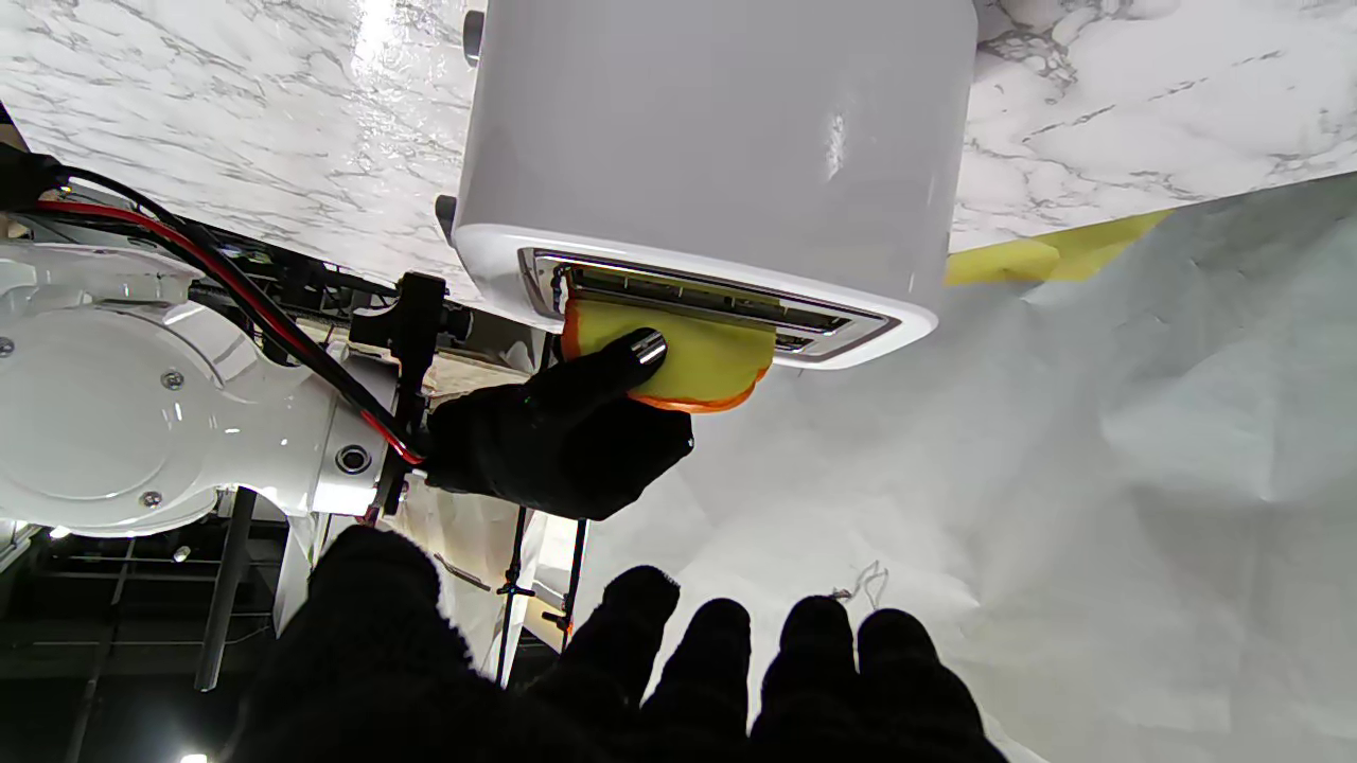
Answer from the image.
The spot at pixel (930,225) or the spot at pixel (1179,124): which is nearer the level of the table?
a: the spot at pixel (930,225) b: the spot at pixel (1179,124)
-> b
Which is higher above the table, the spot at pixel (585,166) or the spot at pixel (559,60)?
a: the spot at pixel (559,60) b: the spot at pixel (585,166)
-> b
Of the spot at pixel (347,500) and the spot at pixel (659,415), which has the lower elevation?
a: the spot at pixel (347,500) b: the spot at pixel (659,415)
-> b
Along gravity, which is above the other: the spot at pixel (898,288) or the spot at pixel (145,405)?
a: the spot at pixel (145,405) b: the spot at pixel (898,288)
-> a
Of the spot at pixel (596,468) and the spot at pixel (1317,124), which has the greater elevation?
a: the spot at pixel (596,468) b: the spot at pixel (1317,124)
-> a
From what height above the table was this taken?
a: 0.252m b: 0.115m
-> a
